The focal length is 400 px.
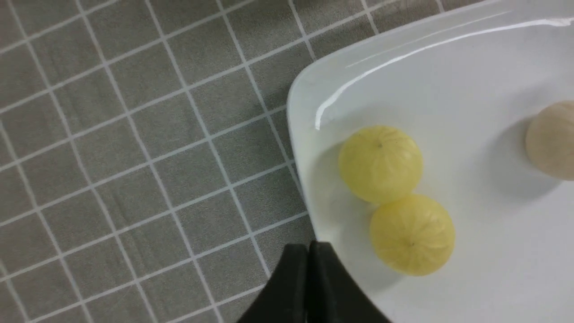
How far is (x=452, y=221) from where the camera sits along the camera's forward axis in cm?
26.2

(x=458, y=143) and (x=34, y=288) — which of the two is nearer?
(x=458, y=143)

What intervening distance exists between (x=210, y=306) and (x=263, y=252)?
2.27 inches

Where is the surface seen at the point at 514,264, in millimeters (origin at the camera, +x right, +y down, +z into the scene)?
(157, 68, 283)

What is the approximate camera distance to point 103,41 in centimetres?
29.9

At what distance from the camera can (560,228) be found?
0.923 ft

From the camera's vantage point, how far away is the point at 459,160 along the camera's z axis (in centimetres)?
28.1

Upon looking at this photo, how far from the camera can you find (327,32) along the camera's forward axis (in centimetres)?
29.1

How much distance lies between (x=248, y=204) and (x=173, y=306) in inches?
3.83

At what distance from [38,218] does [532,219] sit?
361mm

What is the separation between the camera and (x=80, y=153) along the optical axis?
0.31 meters

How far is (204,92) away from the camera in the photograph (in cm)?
29.8

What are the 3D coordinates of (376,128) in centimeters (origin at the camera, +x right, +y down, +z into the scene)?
(5.7, -2.5, 26.5)

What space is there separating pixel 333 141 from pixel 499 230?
0.428 ft

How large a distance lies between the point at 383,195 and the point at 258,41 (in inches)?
5.55

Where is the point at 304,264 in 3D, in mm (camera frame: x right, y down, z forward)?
(4, 24, 100)

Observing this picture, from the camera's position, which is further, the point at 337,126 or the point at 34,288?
the point at 34,288

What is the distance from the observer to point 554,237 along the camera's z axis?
0.925 ft

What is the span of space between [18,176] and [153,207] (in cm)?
10.7

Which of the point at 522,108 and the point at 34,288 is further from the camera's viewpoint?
the point at 34,288

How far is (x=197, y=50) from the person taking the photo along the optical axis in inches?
11.66
